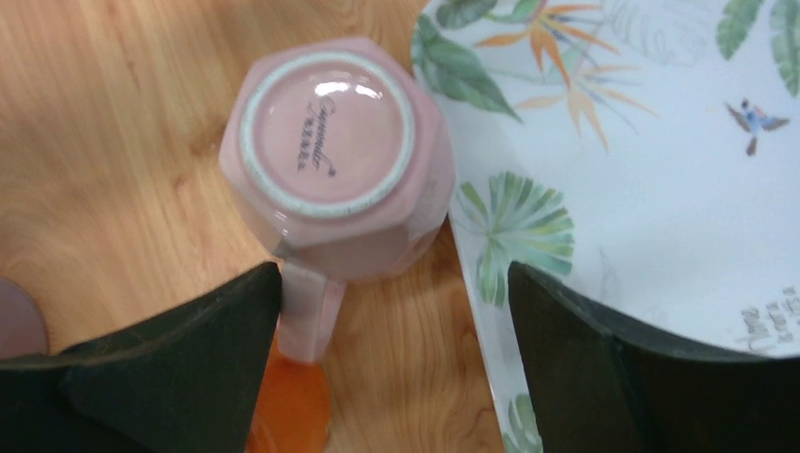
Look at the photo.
Is the separation between the leaf-print tray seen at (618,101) and the tool tip below 74 millimetres? Return JSON.
Answer: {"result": false}
Say whether the pink mug is less than 100 millimetres from the pincer tips. Return JSON.
Answer: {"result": true}
